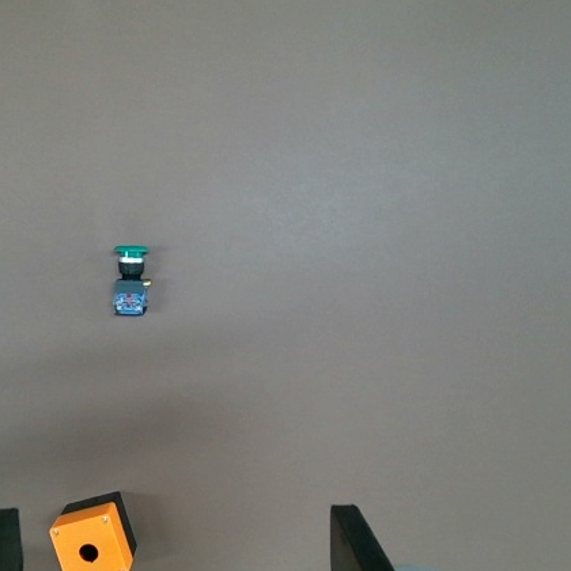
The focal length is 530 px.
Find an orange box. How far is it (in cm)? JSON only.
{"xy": [91, 536], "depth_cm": 59.2}
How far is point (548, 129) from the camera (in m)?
0.586
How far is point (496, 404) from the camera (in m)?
0.624
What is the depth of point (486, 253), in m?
0.604
